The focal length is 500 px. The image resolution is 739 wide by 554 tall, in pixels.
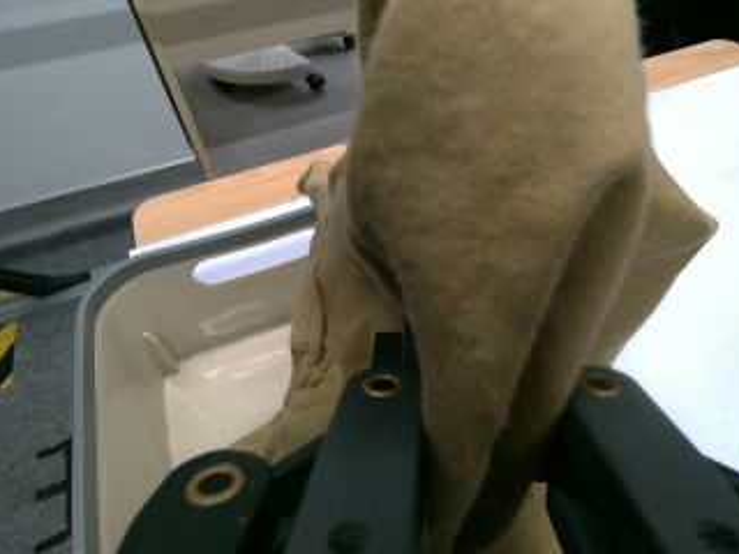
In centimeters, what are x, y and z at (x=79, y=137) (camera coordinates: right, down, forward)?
(-75.0, -36.4, 136.4)

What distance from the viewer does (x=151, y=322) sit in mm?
322

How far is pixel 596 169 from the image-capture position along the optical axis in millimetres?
56

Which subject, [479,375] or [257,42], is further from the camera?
[257,42]

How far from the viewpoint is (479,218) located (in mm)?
60

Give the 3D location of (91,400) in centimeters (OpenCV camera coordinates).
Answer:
(-13.0, 5.8, 24.6)

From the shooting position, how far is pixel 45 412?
1.09 m

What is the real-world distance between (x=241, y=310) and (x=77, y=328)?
100 millimetres

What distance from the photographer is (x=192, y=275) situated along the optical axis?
319mm

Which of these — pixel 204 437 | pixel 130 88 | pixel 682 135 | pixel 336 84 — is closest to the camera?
pixel 204 437

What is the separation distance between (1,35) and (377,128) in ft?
4.78

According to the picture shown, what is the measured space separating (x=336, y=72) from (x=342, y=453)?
2.02 m

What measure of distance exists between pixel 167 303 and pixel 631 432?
0.30 meters

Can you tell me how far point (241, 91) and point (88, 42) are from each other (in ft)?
2.27

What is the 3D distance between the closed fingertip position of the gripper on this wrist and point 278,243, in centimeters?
24.6

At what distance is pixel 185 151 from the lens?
58.30 inches

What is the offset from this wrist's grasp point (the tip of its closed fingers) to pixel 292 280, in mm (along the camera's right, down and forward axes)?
(-71, -5, 236)

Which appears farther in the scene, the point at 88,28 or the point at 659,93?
the point at 88,28

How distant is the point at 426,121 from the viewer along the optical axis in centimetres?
6.0

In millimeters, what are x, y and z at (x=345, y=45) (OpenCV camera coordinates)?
(-94, -939, 2036)

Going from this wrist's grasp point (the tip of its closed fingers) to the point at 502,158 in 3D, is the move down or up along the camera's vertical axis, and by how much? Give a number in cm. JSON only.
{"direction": "up", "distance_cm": 2.2}

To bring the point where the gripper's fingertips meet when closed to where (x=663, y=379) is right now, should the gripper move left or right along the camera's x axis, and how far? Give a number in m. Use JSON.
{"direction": "right", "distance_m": 0.173}

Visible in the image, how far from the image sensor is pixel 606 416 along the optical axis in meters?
0.07

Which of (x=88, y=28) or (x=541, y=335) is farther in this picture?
(x=88, y=28)

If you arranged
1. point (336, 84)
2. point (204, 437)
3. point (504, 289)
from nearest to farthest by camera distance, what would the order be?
point (504, 289)
point (204, 437)
point (336, 84)

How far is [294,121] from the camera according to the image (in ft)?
5.60
